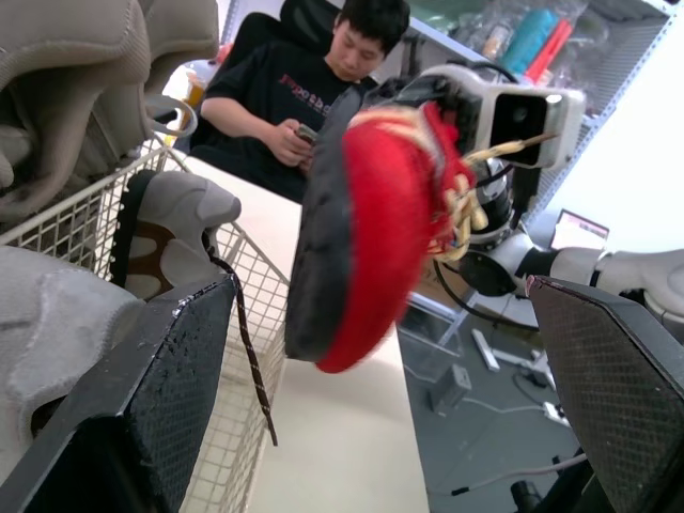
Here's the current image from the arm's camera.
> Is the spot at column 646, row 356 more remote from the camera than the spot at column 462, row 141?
no
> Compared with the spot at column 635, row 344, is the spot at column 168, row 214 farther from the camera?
yes
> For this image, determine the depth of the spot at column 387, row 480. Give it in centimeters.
38.6
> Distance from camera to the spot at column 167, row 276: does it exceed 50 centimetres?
no
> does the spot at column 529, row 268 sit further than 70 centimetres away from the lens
no
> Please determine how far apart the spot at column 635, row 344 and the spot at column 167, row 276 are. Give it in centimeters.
24.3
